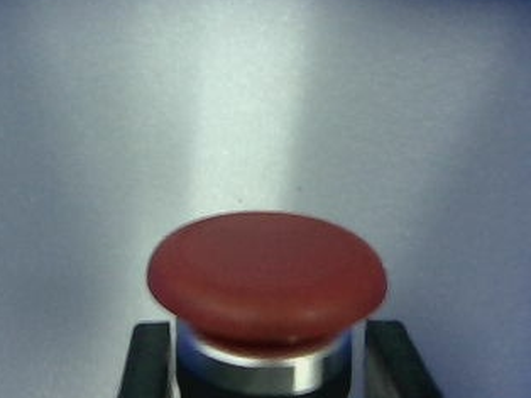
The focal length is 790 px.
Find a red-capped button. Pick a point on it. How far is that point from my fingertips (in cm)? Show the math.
Where the fingertips would meet: pixel (267, 370), depth ≈ 16.0 cm
Red-capped button: pixel (257, 280), depth ≈ 13.1 cm
Ahead = object depth − fingertip depth = 13.1 − 16.0 = -2.9 cm
Right of the fingertips ≈ -0.4 cm
Down from the fingertips ≈ -2.6 cm
Distance = √(ahead² + right² + down²) = √((-2.9)² + (-0.4)² + (-2.6)²) = 3.9 cm
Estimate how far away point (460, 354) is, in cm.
21.1
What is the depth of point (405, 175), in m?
0.200
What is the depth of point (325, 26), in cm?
19.2
